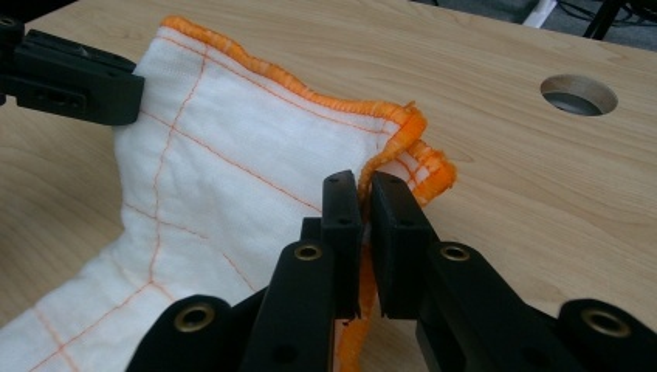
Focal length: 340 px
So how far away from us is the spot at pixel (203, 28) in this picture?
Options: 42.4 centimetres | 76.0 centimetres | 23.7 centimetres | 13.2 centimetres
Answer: 13.2 centimetres
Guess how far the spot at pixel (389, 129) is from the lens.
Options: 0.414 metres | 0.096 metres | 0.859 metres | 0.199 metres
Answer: 0.096 metres
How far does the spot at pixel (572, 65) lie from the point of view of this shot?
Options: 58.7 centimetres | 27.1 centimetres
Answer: 27.1 centimetres
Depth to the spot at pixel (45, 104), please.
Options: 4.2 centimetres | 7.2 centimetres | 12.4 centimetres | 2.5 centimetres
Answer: 12.4 centimetres
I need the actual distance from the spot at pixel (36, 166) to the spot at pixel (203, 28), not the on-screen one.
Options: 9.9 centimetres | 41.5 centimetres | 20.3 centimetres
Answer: 20.3 centimetres
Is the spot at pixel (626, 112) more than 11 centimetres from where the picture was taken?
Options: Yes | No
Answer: Yes
